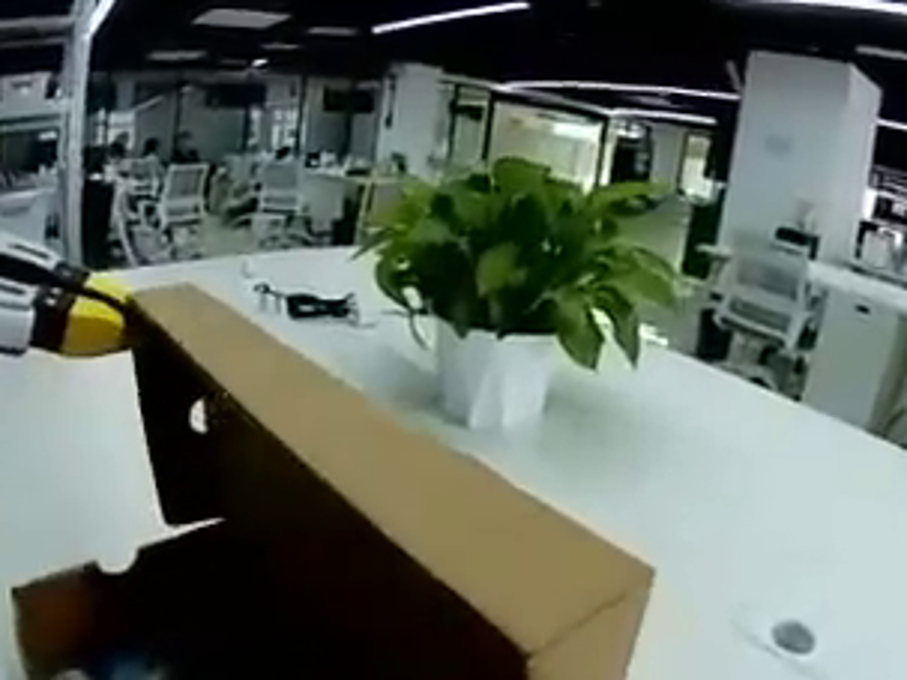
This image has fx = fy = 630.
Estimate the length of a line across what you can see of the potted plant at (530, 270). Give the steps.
Actual span ≈ 24.4 cm
Endpoints: (479, 173), (580, 364)
Span in the image = √((580 − 479)² + (364 − 173)²) = 216 px
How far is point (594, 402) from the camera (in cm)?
89.6
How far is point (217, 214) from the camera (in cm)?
546.1
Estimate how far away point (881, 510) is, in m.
0.687
